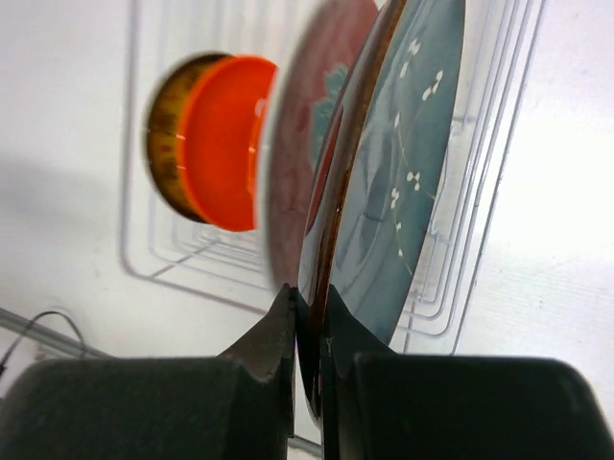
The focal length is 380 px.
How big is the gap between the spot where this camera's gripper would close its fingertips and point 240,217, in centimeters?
17.7

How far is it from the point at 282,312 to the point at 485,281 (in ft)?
1.00

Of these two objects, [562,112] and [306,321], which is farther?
[562,112]

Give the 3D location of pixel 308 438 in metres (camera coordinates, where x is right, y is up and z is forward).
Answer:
(-0.001, -0.252, 0.456)

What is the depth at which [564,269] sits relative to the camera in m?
0.34

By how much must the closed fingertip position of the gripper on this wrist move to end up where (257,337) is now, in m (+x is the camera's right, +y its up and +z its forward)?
(-0.011, -0.003, -0.057)

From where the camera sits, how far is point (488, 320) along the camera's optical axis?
364 mm

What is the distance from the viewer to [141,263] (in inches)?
19.30

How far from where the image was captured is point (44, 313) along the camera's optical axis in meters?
0.56

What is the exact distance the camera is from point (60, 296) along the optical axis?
0.55 metres

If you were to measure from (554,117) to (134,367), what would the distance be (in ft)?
1.24

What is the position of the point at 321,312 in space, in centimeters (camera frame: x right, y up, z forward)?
(0.4, -2.4, 11.0)

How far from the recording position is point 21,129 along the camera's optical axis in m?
0.52

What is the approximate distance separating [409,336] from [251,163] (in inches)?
9.37

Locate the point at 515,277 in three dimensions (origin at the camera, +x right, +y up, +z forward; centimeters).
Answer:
(19.2, -4.3, 35.0)

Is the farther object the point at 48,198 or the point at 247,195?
the point at 48,198

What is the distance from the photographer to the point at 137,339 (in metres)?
0.51

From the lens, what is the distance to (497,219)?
34.7 centimetres

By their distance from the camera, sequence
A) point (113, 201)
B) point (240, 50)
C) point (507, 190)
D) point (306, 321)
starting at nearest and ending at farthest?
1. point (306, 321)
2. point (507, 190)
3. point (240, 50)
4. point (113, 201)

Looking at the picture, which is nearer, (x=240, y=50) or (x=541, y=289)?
(x=541, y=289)

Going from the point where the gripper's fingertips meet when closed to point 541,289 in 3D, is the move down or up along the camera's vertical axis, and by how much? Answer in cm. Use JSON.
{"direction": "down", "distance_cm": 3.1}

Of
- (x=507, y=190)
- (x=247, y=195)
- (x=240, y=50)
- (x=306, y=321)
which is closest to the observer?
(x=306, y=321)

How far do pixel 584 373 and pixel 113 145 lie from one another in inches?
22.35

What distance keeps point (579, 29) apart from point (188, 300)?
0.48 m

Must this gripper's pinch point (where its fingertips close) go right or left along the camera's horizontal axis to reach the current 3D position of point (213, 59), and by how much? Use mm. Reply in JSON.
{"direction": "left", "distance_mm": 72}

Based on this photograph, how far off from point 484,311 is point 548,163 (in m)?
0.15

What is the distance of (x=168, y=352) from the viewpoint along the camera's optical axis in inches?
19.66
